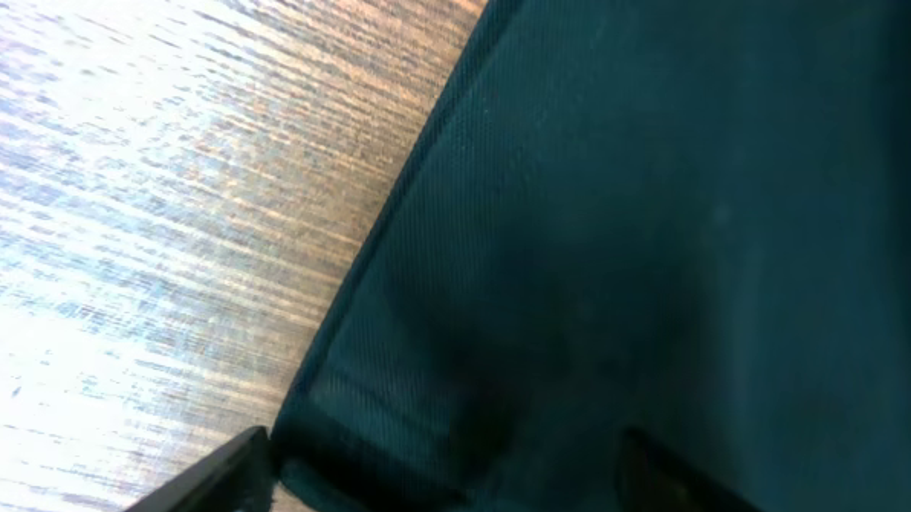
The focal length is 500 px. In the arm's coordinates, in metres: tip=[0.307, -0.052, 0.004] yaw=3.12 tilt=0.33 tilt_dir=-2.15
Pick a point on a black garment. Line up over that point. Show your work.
Black garment: pixel (644, 265)
Going straight down, the gripper lands at: (434, 417)
Error right in the image ≈ 0.048 m
Error up in the image ≈ 0.033 m
Image right, in the arm's axes = (cos(yaw), sin(yaw)) = (cos(3.12), sin(3.12)) = (-1.000, 0.022)
Image up, in the arm's axes = (-sin(yaw), cos(yaw)) = (-0.022, -1.000)
Move = error right × image right + error up × image up = 0.048 × (-1.000, 0.022) + 0.033 × (-0.022, -1.000) = (-0.049, -0.032) m
Target = tip + move = (0.307, -0.052) + (-0.049, -0.032) = (0.258, -0.084) m
Length of the move = √((-0.049)² + (-0.032)²) = 0.059 m
Lined up before moving (within 0.02 m)? 0.059 ≥ 0.02, so no
